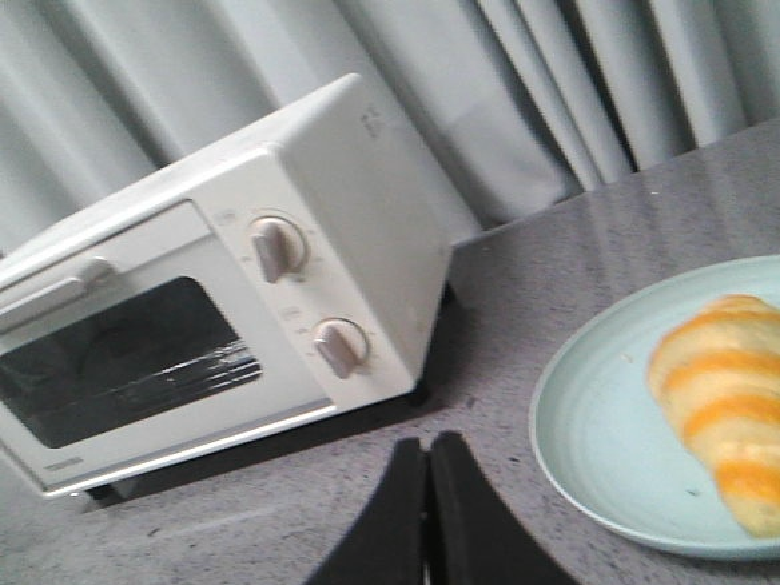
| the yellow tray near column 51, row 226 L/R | Not in the image. |
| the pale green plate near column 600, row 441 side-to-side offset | 9cm to the right. |
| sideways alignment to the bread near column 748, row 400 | 13cm to the right. |
